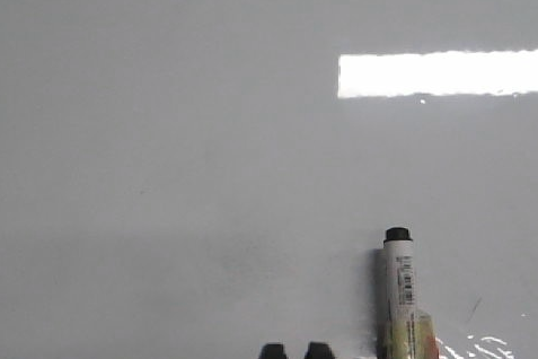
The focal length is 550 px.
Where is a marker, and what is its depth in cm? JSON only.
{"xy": [402, 326], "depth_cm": 28.8}
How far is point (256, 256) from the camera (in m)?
0.316
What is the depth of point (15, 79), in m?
0.327
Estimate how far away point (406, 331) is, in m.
0.287
